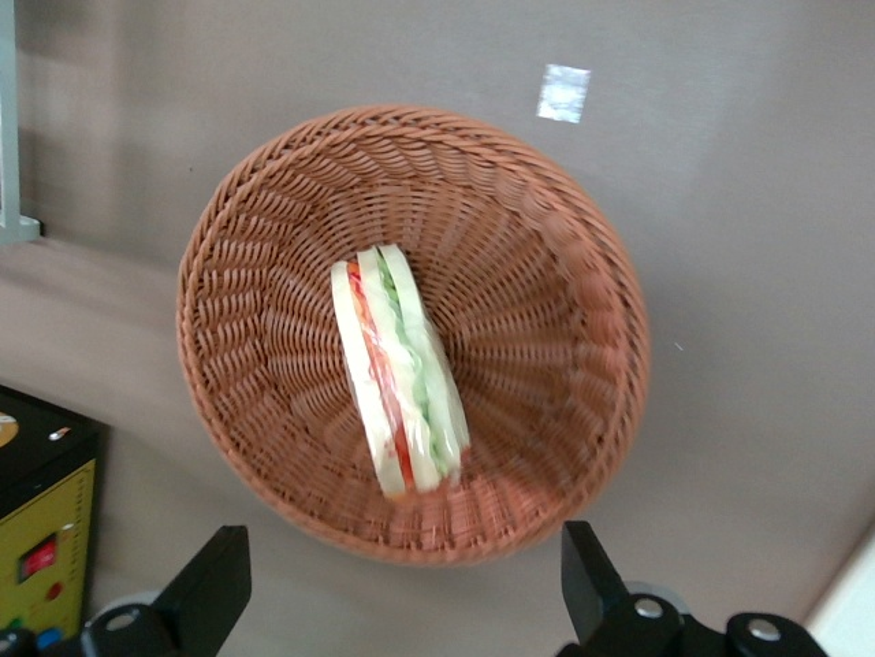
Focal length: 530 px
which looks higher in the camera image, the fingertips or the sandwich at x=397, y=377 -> the sandwich at x=397, y=377
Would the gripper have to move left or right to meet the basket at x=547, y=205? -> right
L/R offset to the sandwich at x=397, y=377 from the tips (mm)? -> 11 millimeters to the left
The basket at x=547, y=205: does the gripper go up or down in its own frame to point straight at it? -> up
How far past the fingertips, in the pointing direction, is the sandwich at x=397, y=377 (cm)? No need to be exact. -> 13 centimeters
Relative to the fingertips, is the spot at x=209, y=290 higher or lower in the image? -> higher
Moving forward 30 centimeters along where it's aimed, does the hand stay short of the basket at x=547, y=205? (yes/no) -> no
